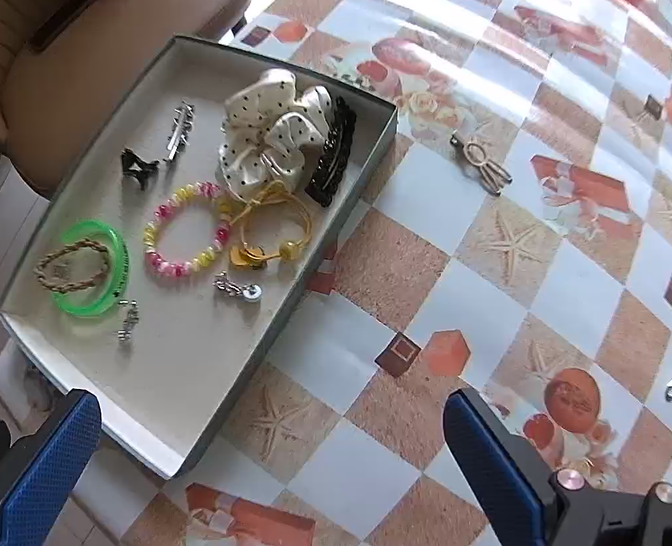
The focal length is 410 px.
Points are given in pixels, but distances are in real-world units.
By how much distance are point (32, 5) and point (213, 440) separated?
893 mm

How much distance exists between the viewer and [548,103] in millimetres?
293

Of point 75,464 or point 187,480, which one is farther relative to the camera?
point 187,480

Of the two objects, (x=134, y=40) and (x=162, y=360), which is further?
(x=134, y=40)

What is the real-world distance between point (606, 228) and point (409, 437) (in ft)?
0.708

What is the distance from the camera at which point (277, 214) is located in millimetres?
282

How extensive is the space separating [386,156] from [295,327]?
14.0cm

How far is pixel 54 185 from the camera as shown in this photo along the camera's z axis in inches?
18.16

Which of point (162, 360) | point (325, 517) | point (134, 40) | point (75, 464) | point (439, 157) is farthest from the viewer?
point (134, 40)

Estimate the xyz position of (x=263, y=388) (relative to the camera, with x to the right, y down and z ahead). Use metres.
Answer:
(-0.047, 0.077, 0.259)

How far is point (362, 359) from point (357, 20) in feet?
0.961

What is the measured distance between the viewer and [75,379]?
0.841ft

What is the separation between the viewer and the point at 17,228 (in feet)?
3.092

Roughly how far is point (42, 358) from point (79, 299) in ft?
0.190

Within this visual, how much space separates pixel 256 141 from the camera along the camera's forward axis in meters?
0.274

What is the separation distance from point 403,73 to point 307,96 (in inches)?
3.88

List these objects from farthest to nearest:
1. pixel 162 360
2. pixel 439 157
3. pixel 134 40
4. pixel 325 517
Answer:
1. pixel 134 40
2. pixel 439 157
3. pixel 162 360
4. pixel 325 517

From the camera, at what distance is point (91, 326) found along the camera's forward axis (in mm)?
272

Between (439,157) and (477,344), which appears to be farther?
(439,157)

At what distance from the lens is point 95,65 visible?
493 millimetres

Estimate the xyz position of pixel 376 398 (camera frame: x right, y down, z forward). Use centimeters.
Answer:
(2.7, 8.0, 25.4)

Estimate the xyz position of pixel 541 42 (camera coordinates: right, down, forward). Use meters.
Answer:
(0.204, -0.213, 0.306)

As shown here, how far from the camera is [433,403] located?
0.250 metres
